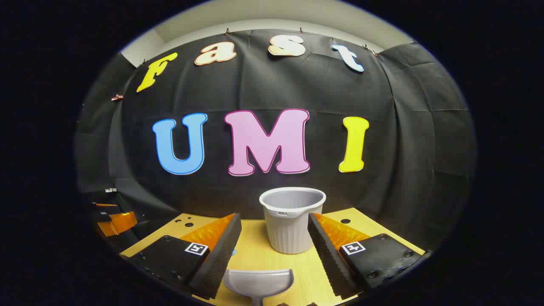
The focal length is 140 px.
Order the garbage bin at x=291, y=223 and the spot at pixel x=288, y=59 by distance to the camera: which is closest? -> the garbage bin at x=291, y=223
If I'm looking through this camera, how far away is the spot at pixel x=282, y=63? Give it in cm. -> 48.8 centimetres
I'd like to know how much farther the spot at pixel x=209, y=95 is than the desktop at x=254, y=250 from where the camera is. Give it in cm. -> 9.6 centimetres
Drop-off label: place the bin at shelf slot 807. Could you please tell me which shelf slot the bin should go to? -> The bin should go to shelf slot 807.
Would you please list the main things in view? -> Grey bin, wooden table, colourful letters, black curtain, gripper jaws, grey object in front
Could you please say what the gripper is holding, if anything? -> Nothing, it appears empty
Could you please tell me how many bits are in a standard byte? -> Eight bits
distance from camera to the spot at pixel x=375, y=104? Give it in cm. -> 53.6 centimetres
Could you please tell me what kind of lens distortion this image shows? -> Fisheye, with dark corners
